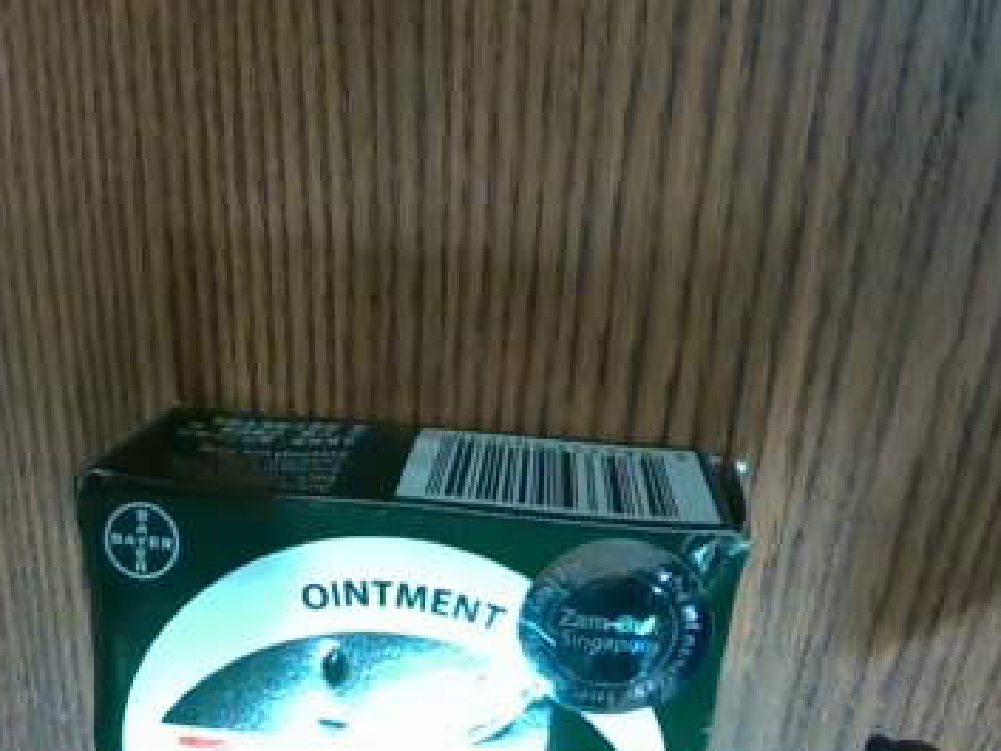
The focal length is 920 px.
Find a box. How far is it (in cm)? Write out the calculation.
Location: (409, 610)
Edges: (94, 680), (716, 680)
Apparent span = 716 − 94 = 622 px
True span ≈ 6.2 cm
Distance = focal length × true span ÷ apparent span = 920 × 6.2 ÷ 622 = 9.2 cm
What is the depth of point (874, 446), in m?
0.102
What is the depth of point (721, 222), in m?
0.097
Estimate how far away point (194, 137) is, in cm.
10.3
